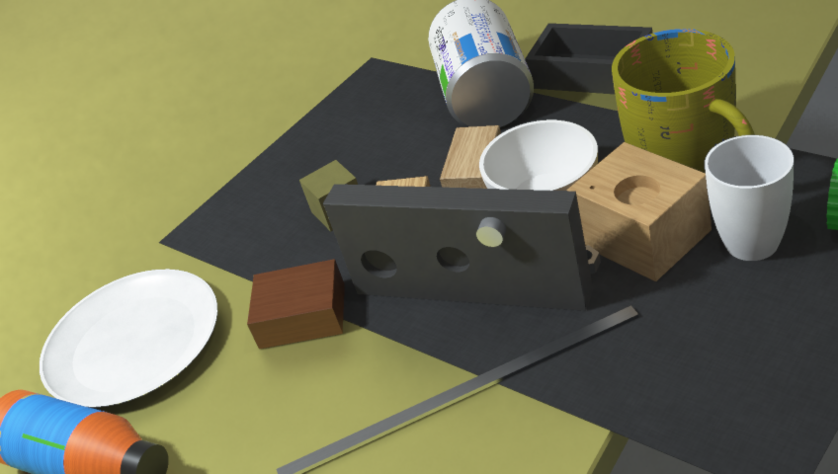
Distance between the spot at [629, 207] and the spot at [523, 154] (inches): 5.5 in
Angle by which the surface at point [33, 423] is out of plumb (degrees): 76 deg
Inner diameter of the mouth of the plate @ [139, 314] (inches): 5.3 in
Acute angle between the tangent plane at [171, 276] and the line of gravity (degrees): 57 deg
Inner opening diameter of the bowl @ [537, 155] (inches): 3.2 in
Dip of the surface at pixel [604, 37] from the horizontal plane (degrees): 90 deg
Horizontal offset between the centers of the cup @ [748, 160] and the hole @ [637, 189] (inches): 2.9 in
